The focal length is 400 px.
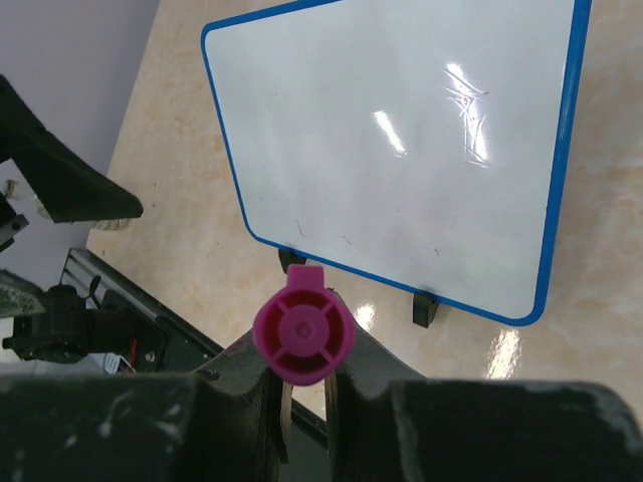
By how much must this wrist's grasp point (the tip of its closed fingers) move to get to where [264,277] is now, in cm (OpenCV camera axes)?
(-6.0, 1.7, 29.7)

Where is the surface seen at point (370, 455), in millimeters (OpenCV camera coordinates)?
(7, 30, 55)

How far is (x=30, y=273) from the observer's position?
2.452 feet

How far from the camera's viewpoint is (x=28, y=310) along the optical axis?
192 millimetres

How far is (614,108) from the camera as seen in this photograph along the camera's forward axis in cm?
26.9

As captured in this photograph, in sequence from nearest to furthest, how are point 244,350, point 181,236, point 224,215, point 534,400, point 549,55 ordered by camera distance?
1. point 534,400
2. point 244,350
3. point 549,55
4. point 224,215
5. point 181,236

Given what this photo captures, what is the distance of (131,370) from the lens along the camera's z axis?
1.879ft

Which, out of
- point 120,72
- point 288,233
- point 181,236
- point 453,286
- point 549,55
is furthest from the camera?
point 120,72

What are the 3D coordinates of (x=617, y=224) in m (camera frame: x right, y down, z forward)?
(0.196, -0.013, 0.257)

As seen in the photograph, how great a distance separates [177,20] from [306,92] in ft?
1.746

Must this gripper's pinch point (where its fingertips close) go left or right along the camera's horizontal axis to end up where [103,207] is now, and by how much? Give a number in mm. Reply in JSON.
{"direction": "left", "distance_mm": 145}

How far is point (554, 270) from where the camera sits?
0.275m

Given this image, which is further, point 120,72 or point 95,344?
point 120,72

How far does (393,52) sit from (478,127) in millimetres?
70

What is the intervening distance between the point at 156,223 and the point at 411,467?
0.633m

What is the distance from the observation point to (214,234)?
20.28 inches

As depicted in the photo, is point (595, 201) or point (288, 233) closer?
point (595, 201)

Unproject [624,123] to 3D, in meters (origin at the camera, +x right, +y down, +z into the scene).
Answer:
(0.206, -0.083, 0.264)

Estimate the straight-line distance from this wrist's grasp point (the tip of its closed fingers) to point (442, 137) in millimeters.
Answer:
146

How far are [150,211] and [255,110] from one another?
1.197ft

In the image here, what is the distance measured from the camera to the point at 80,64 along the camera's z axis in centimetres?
71.6

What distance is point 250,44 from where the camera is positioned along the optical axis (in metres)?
0.310

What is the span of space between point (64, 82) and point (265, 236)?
574 mm

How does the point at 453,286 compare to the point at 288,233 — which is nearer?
the point at 453,286

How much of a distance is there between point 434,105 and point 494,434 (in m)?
0.231

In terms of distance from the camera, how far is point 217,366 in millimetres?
80

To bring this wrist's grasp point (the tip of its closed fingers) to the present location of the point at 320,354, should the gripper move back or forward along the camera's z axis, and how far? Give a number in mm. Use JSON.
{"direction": "back", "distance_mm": 75}
